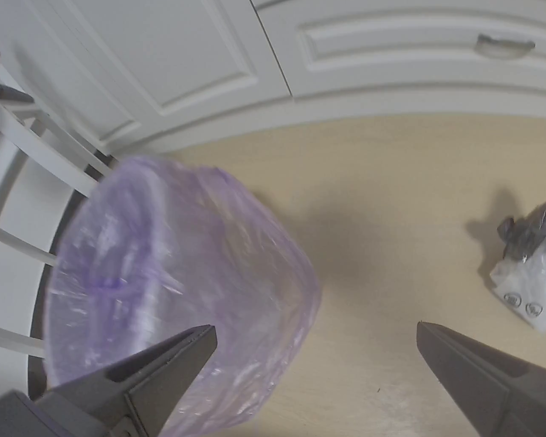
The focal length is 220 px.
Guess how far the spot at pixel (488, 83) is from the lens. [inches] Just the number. 9
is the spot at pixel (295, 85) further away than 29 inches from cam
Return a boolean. false
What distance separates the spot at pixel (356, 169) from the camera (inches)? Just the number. 15
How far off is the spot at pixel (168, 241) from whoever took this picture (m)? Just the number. 0.13
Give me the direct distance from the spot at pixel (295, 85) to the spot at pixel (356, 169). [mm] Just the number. 204
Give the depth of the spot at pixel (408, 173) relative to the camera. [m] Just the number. 0.33
